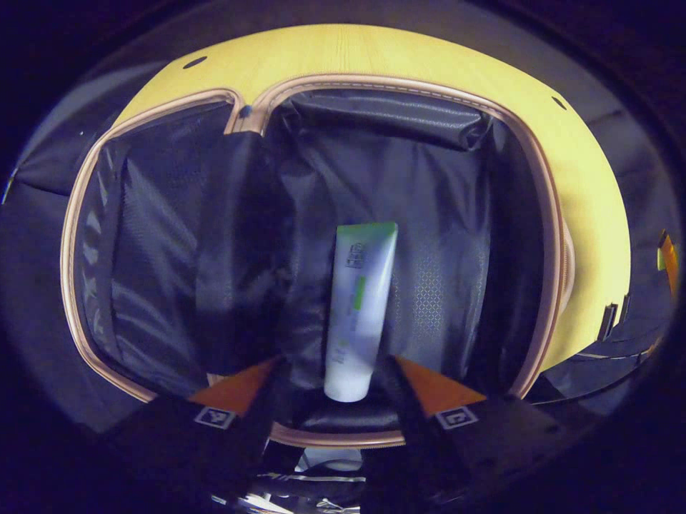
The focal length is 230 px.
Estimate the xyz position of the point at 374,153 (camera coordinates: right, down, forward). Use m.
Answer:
(0.027, -0.098, 0.172)

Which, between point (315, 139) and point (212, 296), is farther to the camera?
point (315, 139)

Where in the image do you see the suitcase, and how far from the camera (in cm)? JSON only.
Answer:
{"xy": [424, 214], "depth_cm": 17.0}

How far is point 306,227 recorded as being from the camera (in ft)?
0.539

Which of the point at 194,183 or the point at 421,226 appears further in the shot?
the point at 421,226

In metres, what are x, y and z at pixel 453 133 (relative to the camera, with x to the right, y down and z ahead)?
(0.095, -0.119, 0.152)

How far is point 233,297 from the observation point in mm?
116

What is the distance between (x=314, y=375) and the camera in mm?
165

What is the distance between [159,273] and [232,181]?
0.337 ft

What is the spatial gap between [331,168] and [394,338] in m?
0.162

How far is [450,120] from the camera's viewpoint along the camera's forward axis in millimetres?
140

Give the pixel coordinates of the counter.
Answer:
(381,53)

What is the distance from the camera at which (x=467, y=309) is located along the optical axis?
0.170 meters

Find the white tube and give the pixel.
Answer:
(358,307)

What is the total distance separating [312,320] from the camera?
0.544 ft

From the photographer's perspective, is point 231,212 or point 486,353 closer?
point 231,212

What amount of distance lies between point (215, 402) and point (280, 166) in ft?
0.558

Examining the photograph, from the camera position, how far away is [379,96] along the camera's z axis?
0.134 metres

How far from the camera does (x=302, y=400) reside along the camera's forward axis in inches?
6.15

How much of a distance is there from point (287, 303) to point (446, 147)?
0.662 feet
